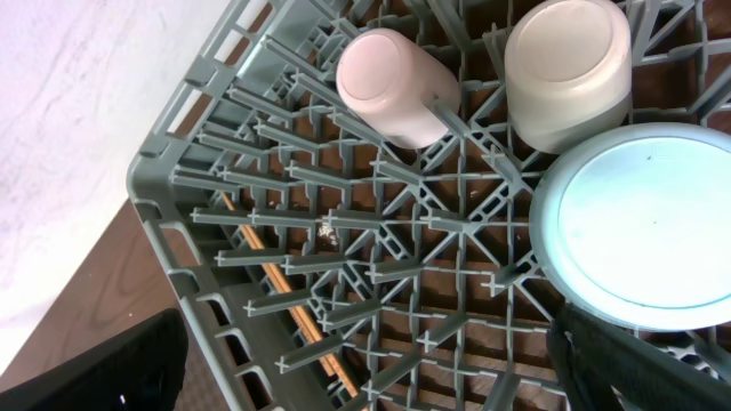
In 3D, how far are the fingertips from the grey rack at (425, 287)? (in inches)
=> 9.1 in.
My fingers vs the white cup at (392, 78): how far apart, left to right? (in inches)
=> Right 0.7 in.
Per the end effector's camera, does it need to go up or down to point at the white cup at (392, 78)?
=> Up.
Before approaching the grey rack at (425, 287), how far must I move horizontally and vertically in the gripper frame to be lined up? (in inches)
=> Right 2.1 in and down 4.9 in.
